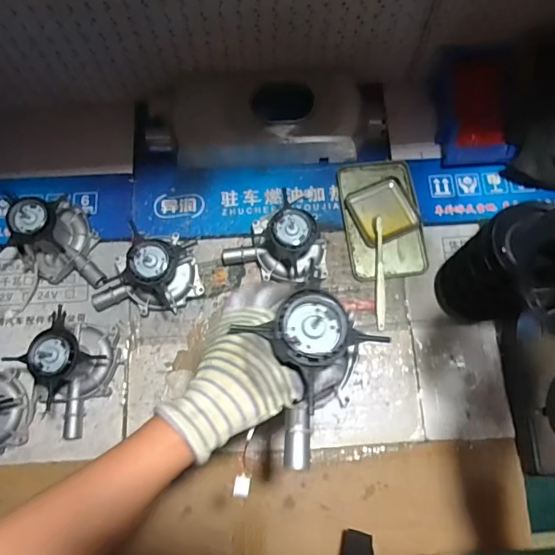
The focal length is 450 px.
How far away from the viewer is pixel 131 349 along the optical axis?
65.9 centimetres

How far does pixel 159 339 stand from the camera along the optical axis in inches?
26.12

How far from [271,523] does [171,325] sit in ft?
1.000

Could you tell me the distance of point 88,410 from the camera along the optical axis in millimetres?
635

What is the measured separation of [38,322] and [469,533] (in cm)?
67.6

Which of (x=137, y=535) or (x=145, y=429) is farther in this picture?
(x=137, y=535)

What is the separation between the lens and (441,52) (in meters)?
0.695

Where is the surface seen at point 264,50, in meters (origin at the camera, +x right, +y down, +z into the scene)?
(-0.019, -0.348, 0.683)

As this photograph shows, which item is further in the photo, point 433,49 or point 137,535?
point 433,49

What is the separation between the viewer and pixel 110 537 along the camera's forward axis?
30.6cm

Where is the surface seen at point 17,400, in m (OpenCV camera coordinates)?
(-0.361, 0.171, 0.618)

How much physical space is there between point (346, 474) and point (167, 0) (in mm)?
686

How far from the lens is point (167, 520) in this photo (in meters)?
0.588

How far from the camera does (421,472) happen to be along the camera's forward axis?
1.996 ft

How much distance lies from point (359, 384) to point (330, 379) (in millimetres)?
278

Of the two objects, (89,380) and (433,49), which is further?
(433,49)

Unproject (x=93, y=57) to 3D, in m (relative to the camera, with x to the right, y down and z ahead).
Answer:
(-0.279, -0.334, 0.677)

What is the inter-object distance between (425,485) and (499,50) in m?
0.641

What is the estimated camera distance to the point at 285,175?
0.738 meters

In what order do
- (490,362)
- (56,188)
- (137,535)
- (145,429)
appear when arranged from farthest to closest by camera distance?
(56,188), (490,362), (137,535), (145,429)

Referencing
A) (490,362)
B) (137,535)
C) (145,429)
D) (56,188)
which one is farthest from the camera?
(56,188)

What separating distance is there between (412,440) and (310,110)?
0.510 metres

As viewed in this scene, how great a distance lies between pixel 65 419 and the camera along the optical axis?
60.8 cm
